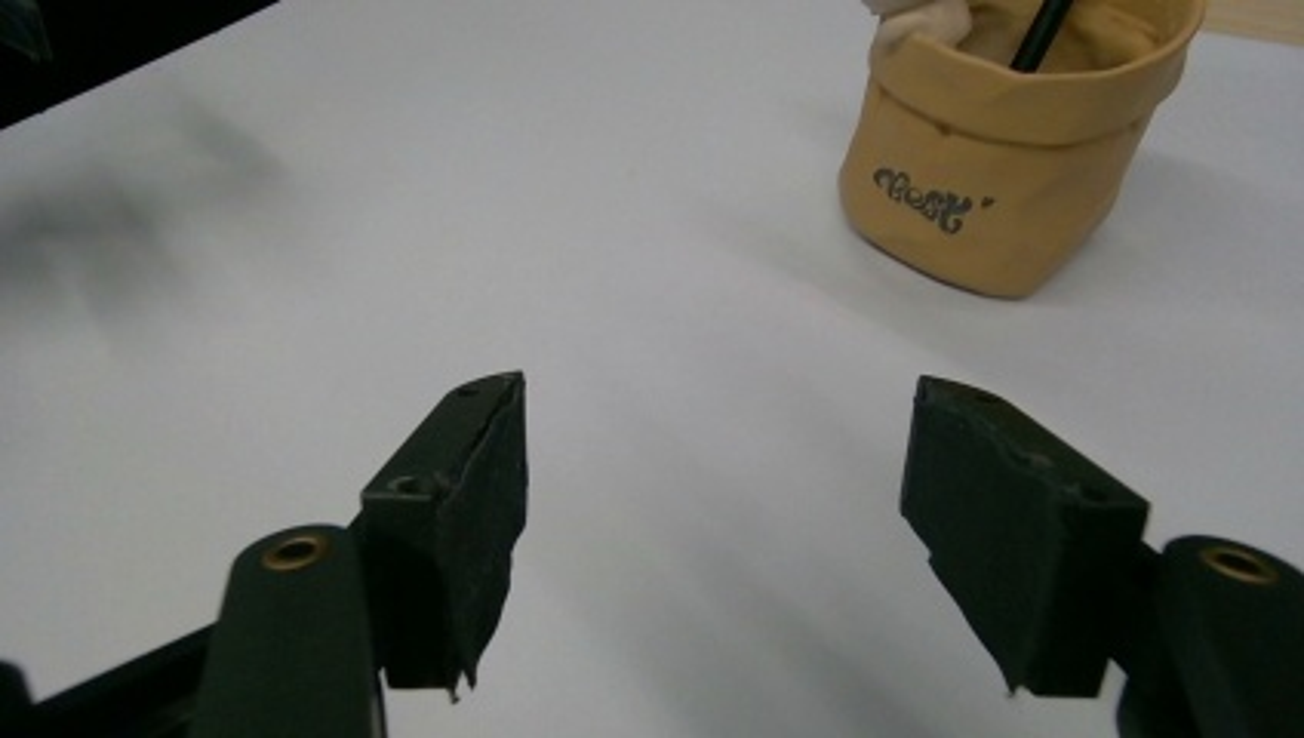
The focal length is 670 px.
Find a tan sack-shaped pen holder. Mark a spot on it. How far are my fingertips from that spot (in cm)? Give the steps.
Where the fingertips would meet: pixel (703, 407), depth: about 11.2 cm
Tan sack-shaped pen holder: pixel (988, 158), depth: about 18.0 cm
Ahead = object depth - fingertip depth = 18.0 - 11.2 = 6.8 cm
Right of the fingertips: about 8.2 cm
Down from the fingertips: about -6.3 cm
Distance = sqrt(ahead^2 + right^2 + down^2) = sqrt(6.8^2 + 8.2^2 + (-6.3)^2) = 12.4 cm
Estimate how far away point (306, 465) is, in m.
0.225
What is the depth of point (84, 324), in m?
0.300
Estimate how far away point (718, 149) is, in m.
0.293
